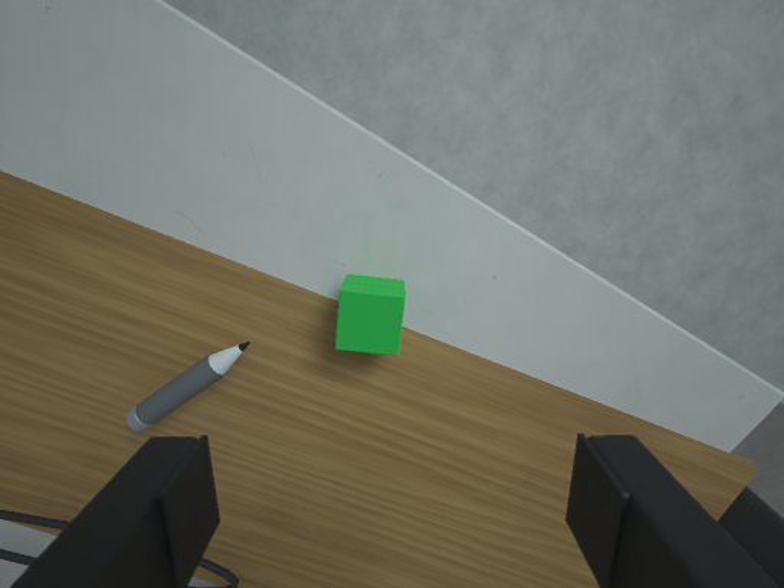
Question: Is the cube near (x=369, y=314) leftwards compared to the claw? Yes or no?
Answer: Yes.

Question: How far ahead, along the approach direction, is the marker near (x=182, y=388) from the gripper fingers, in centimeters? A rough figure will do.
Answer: Something like 12 centimeters.

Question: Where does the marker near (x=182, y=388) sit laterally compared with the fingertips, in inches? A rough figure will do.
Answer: I'd say 4 inches left.

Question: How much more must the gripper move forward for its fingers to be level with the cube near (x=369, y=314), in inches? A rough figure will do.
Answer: 4 inches or so.

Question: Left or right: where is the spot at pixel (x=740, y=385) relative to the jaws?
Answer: From what I can see, right.

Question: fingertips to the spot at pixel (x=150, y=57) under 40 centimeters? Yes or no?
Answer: Yes.

